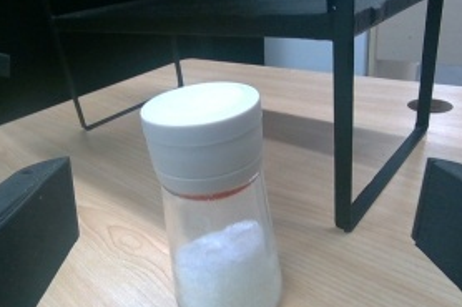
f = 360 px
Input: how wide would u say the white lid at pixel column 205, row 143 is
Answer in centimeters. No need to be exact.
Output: Around 5 centimeters across.
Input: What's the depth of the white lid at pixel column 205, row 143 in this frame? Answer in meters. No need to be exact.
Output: Depth: 0.15 meters.
